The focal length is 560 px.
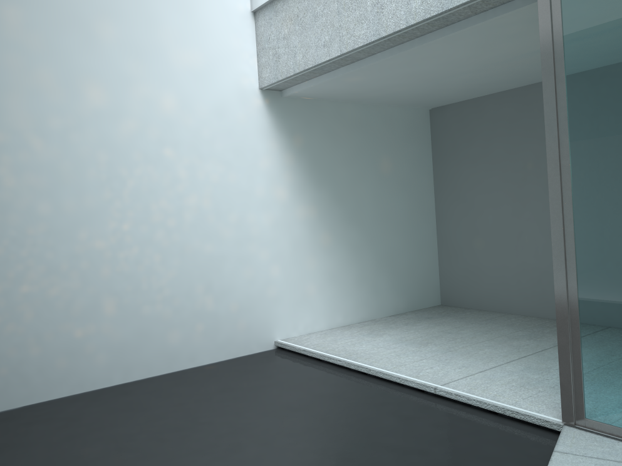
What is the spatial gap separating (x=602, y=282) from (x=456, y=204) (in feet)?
10.2

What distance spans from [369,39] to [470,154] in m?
2.26

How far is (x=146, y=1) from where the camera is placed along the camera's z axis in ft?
12.8

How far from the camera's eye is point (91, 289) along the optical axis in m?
3.68

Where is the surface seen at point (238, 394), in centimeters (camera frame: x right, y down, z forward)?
(-44, 99, 343)

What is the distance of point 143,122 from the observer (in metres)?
3.89

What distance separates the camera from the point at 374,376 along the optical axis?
3.61m

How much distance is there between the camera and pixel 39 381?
351cm

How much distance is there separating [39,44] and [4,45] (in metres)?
0.20

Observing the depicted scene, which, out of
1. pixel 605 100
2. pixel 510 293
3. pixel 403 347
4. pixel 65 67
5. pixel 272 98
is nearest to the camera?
pixel 605 100

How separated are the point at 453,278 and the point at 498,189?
1028 mm

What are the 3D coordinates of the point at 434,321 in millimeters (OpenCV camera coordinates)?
(1087, 777, 4927)

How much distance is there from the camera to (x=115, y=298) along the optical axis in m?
3.78

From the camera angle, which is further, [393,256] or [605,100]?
[393,256]

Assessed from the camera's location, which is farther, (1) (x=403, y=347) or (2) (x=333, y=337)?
(2) (x=333, y=337)

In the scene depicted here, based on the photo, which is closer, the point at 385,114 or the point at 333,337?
the point at 333,337

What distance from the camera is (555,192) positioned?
250 centimetres

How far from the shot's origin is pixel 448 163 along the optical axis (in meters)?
5.48

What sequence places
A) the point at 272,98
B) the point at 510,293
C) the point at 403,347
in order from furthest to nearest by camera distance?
the point at 510,293
the point at 272,98
the point at 403,347

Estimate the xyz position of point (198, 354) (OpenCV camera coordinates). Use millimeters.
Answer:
(-830, 903, 4138)

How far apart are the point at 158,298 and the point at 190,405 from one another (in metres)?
0.95

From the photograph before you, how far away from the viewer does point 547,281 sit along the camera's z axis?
472cm

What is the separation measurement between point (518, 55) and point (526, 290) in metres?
2.12
